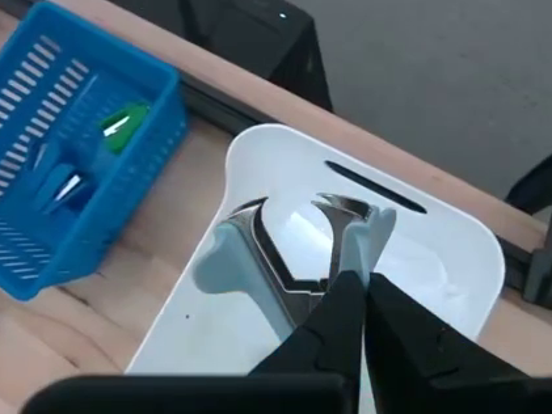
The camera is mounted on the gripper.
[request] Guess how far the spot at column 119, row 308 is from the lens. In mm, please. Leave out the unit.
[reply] 290
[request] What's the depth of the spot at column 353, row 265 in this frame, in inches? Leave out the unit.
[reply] 4.5
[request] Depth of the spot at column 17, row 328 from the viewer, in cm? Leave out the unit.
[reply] 30.3
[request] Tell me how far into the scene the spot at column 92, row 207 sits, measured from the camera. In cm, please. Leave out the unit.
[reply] 24.4
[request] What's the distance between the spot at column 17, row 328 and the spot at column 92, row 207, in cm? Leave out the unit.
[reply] 12.5
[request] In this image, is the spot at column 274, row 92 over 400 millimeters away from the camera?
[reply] No.
